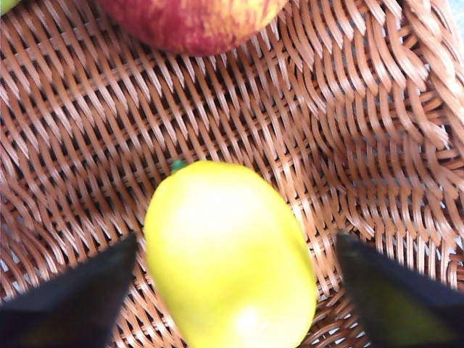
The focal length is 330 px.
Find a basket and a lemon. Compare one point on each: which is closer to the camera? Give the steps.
Basket: pixel (338, 103), depth ≈ 14.2 cm
Lemon: pixel (228, 257), depth ≈ 9.3 cm
Depths: 9.3 < 14.2
Answer: lemon
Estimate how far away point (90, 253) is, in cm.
15.5
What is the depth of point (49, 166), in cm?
14.7
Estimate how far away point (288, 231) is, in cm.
9.8
